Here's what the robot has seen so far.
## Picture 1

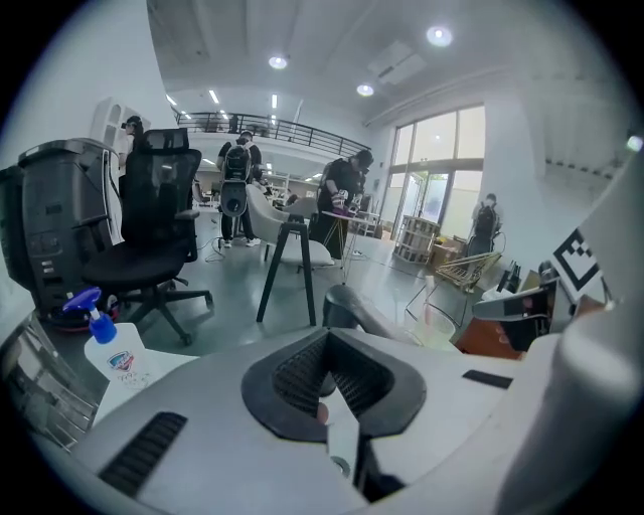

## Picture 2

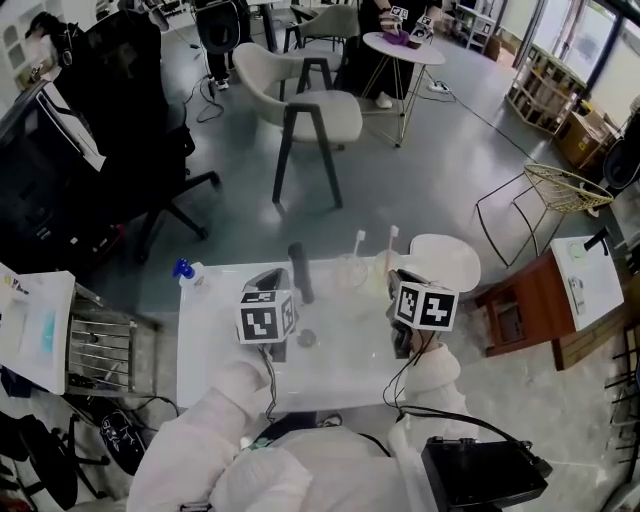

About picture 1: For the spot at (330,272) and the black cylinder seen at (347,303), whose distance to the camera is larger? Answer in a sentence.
Of the spot at (330,272) and the black cylinder seen at (347,303), the camera is farther from the spot at (330,272).
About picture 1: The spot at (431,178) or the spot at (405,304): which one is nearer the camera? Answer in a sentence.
Between the spot at (431,178) and the spot at (405,304), the one closer to the camera is the spot at (405,304).
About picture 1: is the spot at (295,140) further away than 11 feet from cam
Yes.
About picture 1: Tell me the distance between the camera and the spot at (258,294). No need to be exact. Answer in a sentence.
Relative to the camera, the spot at (258,294) sits at a depth of 4 feet.
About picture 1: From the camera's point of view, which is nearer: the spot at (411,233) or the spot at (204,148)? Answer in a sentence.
Of the spot at (411,233) and the spot at (204,148), the camera is closer to the spot at (411,233).
